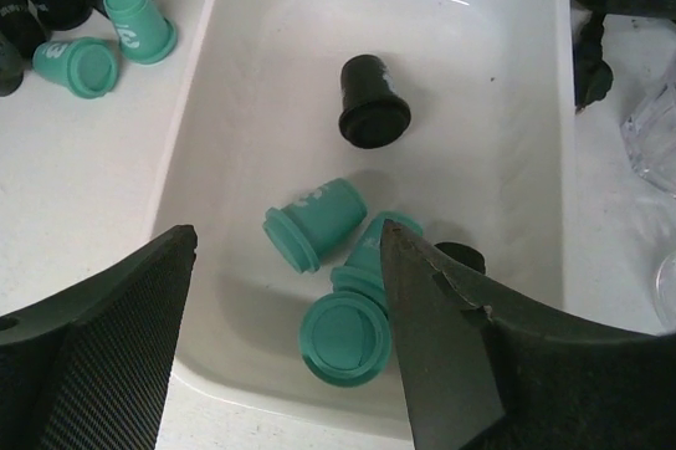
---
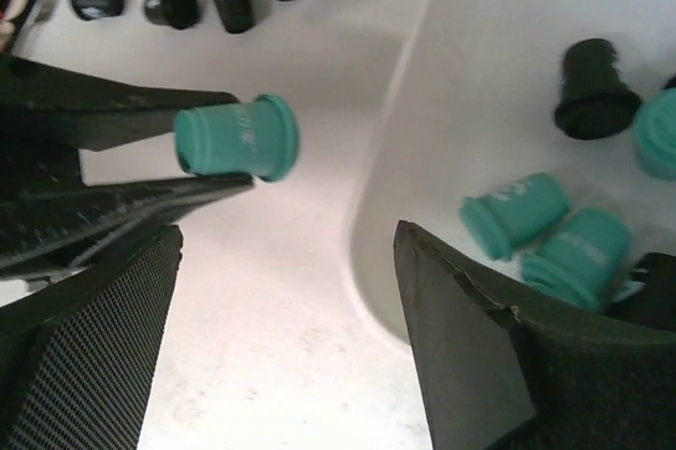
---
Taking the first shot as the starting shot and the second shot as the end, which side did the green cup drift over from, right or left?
Left
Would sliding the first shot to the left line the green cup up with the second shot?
No
